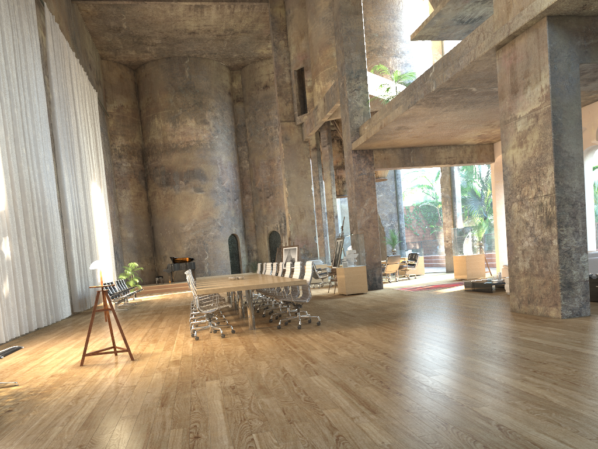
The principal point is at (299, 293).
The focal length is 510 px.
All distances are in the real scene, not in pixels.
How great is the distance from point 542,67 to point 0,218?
9087 millimetres

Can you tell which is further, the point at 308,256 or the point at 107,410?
the point at 308,256

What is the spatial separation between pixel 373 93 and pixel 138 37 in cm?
1356

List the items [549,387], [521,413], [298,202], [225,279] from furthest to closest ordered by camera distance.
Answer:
[298,202] > [225,279] > [549,387] > [521,413]

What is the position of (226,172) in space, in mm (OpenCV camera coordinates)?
(-3809, -6395, 27106)

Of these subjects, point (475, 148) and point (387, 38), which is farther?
point (387, 38)

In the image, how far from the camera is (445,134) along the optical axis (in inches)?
511

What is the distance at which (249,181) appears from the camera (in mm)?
28692

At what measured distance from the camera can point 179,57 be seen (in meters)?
25.7

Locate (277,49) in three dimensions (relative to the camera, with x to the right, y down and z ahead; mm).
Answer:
(-869, -9697, 20371)

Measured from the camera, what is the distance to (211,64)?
2643cm

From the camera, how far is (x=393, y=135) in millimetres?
12610

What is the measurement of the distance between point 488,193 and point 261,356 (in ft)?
108

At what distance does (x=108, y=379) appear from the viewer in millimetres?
5425

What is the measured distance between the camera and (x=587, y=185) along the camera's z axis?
33.9m

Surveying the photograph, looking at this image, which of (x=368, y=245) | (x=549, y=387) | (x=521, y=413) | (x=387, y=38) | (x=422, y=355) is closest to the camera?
(x=521, y=413)

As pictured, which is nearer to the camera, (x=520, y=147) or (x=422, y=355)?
(x=422, y=355)

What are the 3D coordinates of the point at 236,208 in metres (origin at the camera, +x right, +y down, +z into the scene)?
(-3.36, -4.61, 27.70)

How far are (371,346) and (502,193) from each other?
10927 mm

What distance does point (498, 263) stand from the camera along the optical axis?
15123mm

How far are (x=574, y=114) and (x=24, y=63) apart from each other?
11.5 meters

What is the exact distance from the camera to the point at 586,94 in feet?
33.9

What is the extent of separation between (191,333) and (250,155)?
22.0 metres
